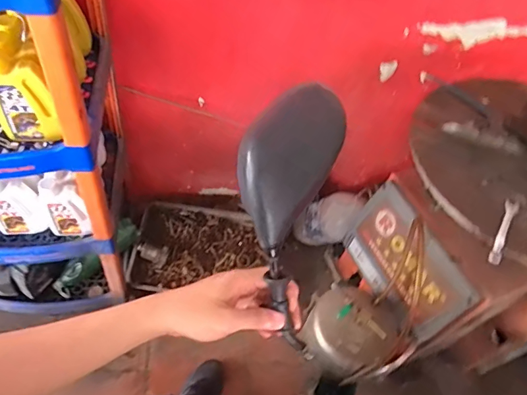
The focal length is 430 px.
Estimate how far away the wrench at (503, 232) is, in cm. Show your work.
Edge pixels: (513, 201), (492, 264)
Actual size parallel to the image plane ≈ 12.2 cm
Size in pixels = sqrt((513 - 492)^2 + (264 - 201)^2) = 66 px
Distance from the camera = focal length * actual size / size in pixels = 430 * 12.2 / 66 = 79.5 cm
